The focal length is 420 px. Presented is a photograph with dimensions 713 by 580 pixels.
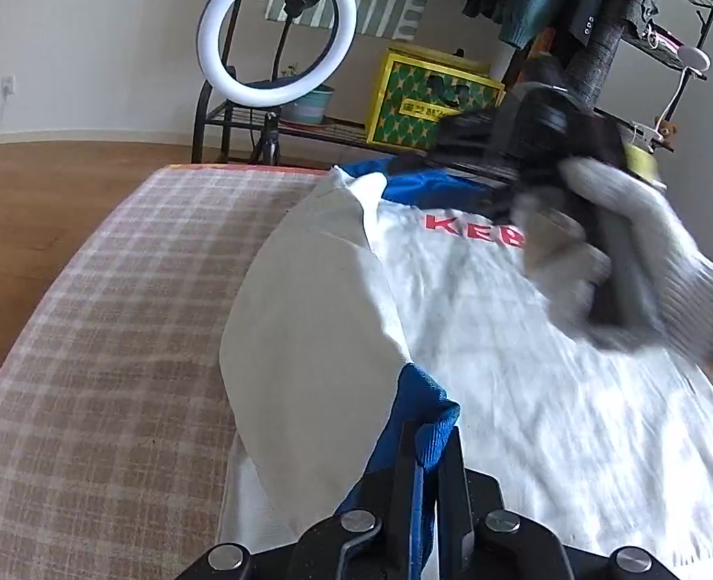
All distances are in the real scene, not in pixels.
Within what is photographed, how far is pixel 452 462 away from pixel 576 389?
292mm

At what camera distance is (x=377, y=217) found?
52.4 centimetres

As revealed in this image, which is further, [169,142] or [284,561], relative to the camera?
[169,142]

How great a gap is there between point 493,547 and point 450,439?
0.039m

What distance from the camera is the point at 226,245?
440 millimetres

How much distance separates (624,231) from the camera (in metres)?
0.190

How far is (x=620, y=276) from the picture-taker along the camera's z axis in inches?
7.37

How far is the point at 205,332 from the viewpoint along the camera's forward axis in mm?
332

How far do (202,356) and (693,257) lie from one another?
33.1cm

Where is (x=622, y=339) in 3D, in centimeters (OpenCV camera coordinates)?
(14.0, 2.4, 19.2)

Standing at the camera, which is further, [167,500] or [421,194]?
[421,194]

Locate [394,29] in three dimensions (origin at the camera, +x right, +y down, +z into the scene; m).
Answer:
(0.070, -0.689, 0.969)

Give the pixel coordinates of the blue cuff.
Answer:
(418, 404)

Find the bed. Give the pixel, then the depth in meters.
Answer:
(102, 336), 0.314 meters

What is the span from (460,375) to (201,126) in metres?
0.951

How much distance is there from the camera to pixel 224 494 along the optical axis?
0.226 meters

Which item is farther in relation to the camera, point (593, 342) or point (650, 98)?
point (650, 98)

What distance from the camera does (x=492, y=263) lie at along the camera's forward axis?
1.592 feet

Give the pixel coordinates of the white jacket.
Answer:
(562, 377)

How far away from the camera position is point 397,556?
0.215 feet
